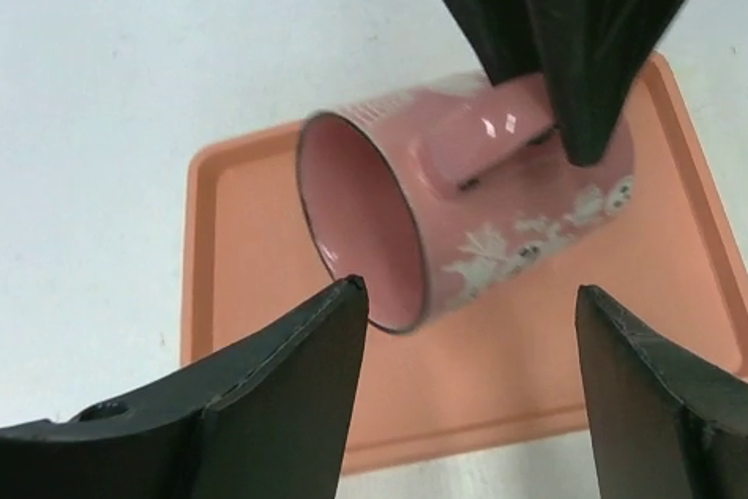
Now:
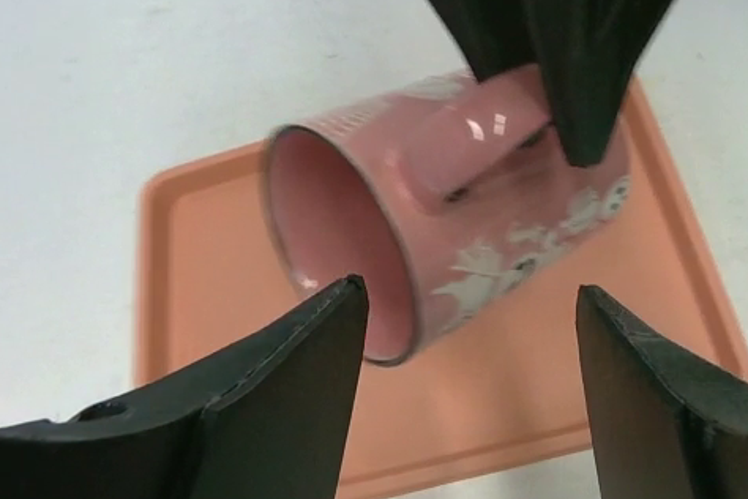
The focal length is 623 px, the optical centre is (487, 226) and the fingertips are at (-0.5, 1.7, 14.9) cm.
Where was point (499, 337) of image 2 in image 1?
[505, 315]
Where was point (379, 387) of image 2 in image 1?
[393, 354]
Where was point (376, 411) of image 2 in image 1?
[392, 377]
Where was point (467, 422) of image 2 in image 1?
[480, 394]
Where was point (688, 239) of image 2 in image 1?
[714, 226]
